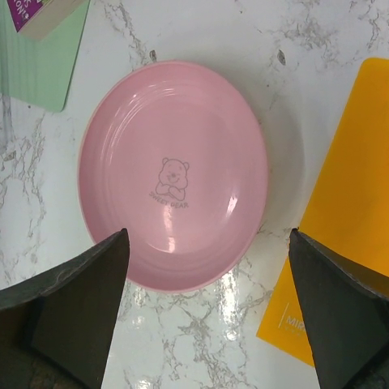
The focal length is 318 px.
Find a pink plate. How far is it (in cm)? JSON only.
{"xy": [174, 173], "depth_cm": 30.5}
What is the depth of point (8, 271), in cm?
41.7
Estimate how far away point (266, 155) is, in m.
0.253
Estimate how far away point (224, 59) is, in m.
0.282
